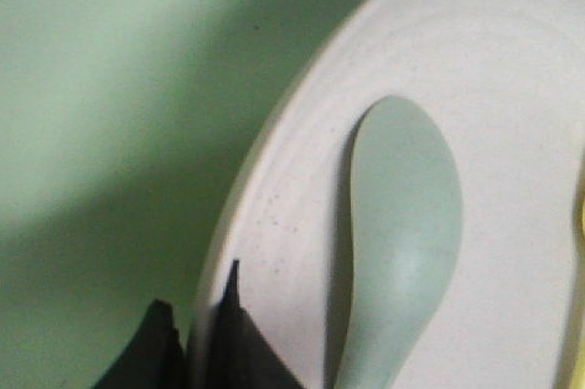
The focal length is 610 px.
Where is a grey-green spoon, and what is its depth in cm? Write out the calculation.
Pixel: (403, 177)
Edges: (389, 384), (414, 103)
Size in pixels = √((414 − 389)² + (384 − 103)²) = 282 px
True size ≈ 7.9 cm
Distance = focal length × true size / size in pixels = 610 × 7.9 / 282 = 17.1 cm
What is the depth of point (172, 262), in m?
0.178
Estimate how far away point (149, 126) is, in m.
0.178
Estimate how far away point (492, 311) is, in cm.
19.4
